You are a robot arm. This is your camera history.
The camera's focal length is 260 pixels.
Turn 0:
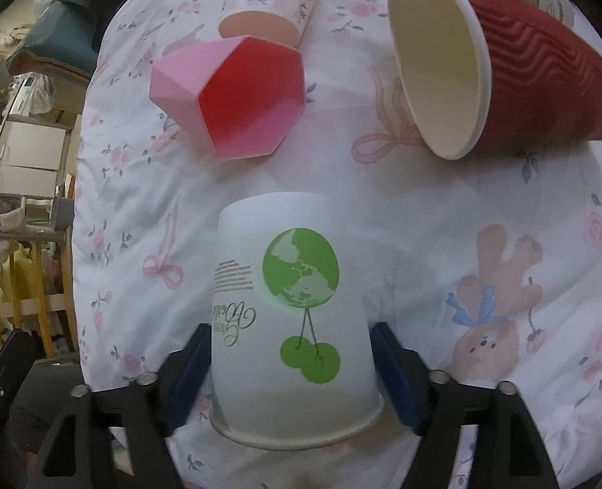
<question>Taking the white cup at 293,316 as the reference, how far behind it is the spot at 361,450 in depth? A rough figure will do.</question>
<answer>24 mm</answer>
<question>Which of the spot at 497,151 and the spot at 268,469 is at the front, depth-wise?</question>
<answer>the spot at 497,151</answer>
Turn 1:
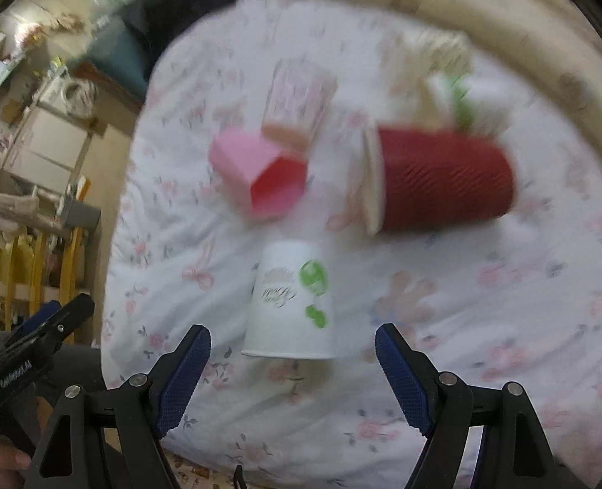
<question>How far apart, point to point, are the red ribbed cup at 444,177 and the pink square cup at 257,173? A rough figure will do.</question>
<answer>136 mm</answer>
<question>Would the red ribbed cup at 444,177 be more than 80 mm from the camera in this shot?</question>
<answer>yes</answer>
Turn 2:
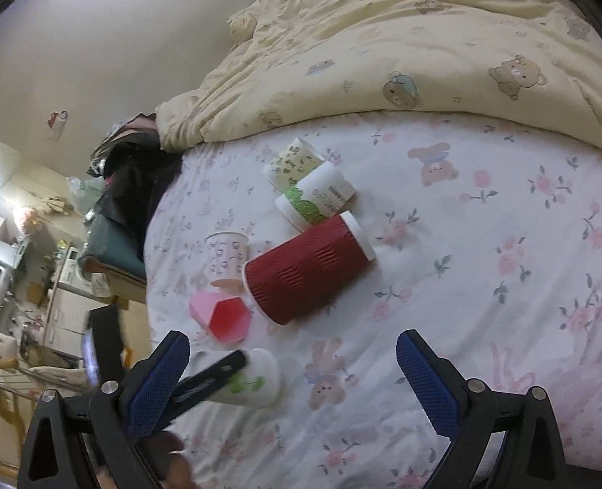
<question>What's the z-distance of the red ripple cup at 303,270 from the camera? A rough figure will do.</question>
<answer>247 mm</answer>
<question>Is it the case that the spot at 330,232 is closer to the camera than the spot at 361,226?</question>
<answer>yes</answer>
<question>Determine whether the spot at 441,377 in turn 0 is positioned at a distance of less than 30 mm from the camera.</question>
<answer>no</answer>
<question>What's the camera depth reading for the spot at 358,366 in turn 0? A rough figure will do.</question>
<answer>80 mm</answer>
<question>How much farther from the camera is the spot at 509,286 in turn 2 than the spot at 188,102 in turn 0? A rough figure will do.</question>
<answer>71 mm</answer>
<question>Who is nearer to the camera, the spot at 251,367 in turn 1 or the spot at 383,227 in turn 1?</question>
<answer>the spot at 383,227 in turn 1</answer>
